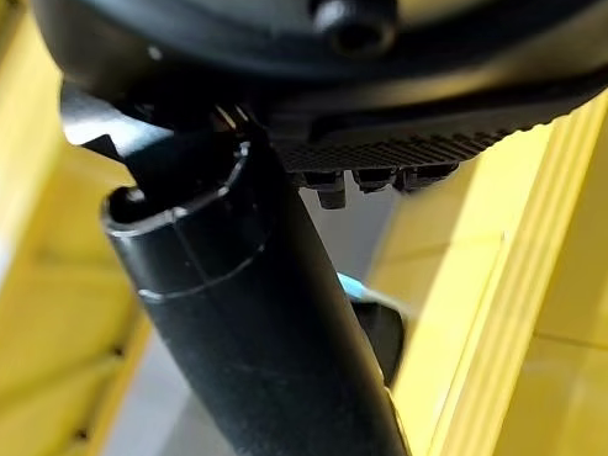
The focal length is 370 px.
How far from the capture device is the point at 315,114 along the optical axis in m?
0.058

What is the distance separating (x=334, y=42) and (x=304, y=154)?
0.025m

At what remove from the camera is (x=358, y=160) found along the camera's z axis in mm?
74

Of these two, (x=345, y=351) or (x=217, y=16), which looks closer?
(x=217, y=16)

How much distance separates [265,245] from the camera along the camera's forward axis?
0.063 meters

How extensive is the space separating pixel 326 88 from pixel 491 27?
0.022m

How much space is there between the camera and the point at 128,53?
52 mm

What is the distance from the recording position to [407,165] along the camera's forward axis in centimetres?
7.9

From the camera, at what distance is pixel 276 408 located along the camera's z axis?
6.8 centimetres

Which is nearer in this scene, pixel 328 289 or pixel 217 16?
pixel 217 16

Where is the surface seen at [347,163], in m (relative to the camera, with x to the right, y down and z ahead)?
(0.009, -0.013, 0.075)

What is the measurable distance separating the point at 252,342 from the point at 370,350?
0.028 meters

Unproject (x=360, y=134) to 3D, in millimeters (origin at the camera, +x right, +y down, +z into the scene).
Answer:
(9, -15, 62)

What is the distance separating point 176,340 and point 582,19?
0.248 ft

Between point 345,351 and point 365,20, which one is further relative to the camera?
point 345,351

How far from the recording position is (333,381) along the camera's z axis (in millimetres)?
68

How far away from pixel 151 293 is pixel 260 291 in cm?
1.9

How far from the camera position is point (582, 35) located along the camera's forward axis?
4.7 centimetres

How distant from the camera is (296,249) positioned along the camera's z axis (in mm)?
66

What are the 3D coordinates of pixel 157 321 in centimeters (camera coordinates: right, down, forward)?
(-2.6, 1.7, 6.7)
